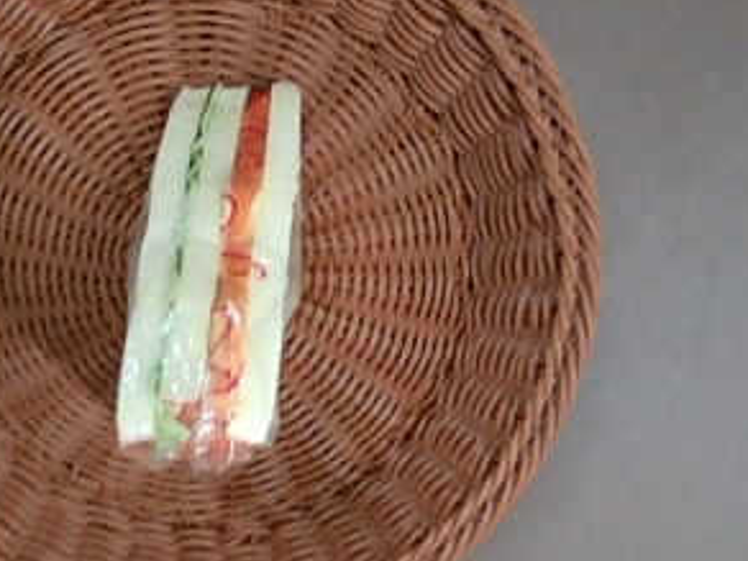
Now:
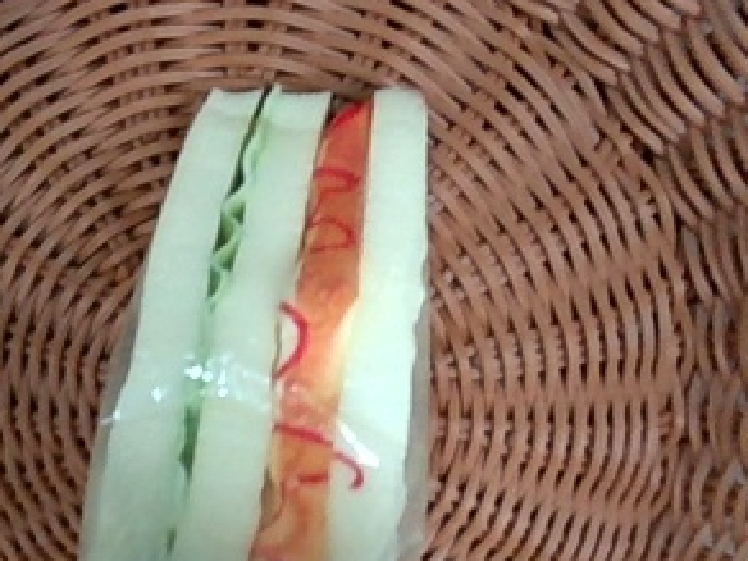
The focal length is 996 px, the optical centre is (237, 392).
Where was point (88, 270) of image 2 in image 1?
[114, 195]
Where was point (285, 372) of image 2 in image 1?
[226, 226]
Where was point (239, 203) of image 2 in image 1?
[200, 146]
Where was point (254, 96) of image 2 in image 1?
[206, 90]
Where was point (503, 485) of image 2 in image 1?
[362, 312]
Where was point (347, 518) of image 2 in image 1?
[257, 291]
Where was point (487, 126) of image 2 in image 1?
[340, 102]
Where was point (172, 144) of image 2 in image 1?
[161, 119]
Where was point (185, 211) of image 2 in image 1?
[171, 151]
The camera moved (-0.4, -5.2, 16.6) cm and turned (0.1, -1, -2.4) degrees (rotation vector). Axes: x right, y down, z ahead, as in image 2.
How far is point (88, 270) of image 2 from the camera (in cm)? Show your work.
In image 1: (114, 195)
Lens distortion: small
With the camera's turn undone = (114, 195) rotated by (-0.1, 1, 2.4) degrees = (140, 193)
Parallax in y = 193 − 270 = -77 px
Pixels from centre = 193 − 392 = -199 px
Depth = (focal length × move down − pixels from centre × move ahead) ÷ parallax = (996 × (-5.2) − (-199) × 16.6) ÷ (-77) = (-5179.2 − (-3303.4)) ÷ (-77) = -1875.8 ÷ (-77) = 24.4 cm
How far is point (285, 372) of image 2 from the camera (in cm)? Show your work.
In image 1: (226, 226)
Lens distortion: small
With the camera's turn undone = (226, 226) rotated by (-0.1, 1, 2.4) degrees = (250, 228)
Parallax in y = 228 − 372 = -144 px
Pixels from centre = 228 − 392 = -164 px
Depth = (focal length × move down − pixels from centre × move ahead) ÷ parallax = (996 × (-5.2) − (-164) × 16.6) ÷ (-144) = (-5179.2 − (-2722.4)) ÷ (-144) = -2456.8 ÷ (-144) = 17.1 cm
